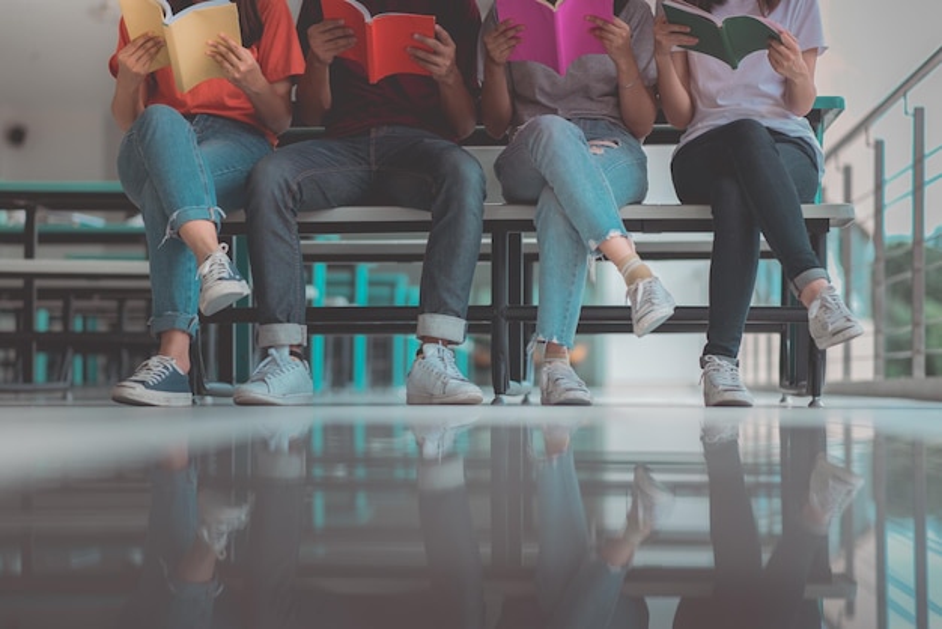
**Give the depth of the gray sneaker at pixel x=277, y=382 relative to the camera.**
8.8 feet

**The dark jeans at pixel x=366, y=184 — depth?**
9.6 feet

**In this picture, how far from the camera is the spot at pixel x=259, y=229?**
9.1 feet

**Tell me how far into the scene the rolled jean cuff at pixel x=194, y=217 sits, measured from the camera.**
8.8 feet

